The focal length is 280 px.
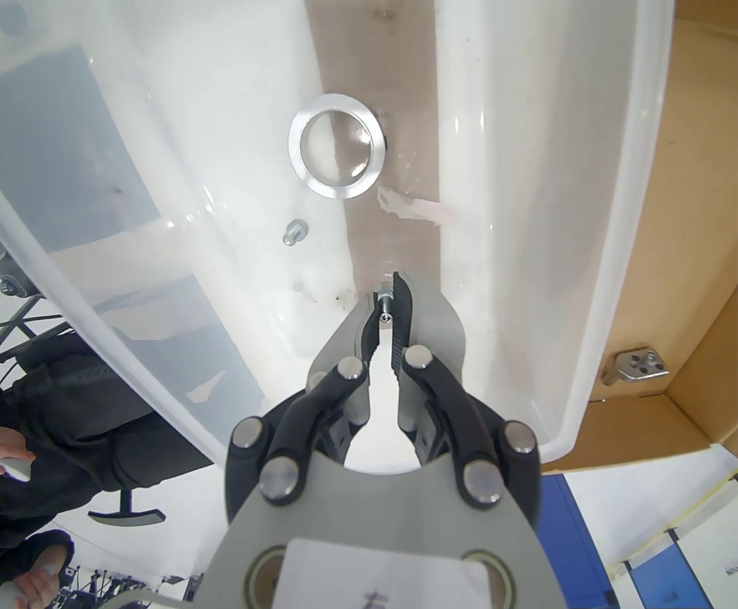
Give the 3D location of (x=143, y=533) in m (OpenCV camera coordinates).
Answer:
(-2.330, 2.368, 2.363)

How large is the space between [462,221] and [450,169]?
1.33 inches

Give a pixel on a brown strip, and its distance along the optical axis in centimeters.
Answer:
(375,75), 13.5 centimeters

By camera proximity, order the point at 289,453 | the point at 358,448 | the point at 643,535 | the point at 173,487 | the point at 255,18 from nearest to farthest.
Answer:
the point at 289,453 < the point at 255,18 < the point at 358,448 < the point at 173,487 < the point at 643,535

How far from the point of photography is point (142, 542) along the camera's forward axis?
8.243 feet

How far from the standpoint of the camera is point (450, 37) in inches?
5.01

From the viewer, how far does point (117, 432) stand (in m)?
0.642

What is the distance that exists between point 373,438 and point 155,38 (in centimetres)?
36.7

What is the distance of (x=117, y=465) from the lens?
24.67 inches

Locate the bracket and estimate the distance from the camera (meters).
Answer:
[637, 364], 0.234 meters

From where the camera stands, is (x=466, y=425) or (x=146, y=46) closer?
(x=466, y=425)

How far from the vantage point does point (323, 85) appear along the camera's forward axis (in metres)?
0.136

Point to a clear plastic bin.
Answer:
[605, 230]

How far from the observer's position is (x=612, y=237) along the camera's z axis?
3.29 inches

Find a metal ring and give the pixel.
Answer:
(337, 145)

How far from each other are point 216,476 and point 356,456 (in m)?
2.079

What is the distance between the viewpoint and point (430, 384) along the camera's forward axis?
81 mm

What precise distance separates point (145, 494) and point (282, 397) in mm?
2727

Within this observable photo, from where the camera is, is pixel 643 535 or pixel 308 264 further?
pixel 643 535

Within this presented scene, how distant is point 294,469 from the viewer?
0.058m

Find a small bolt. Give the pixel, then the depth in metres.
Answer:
(386,305), 0.124 metres

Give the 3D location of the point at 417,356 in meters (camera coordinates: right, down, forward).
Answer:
(0.013, 0.021, 0.089)
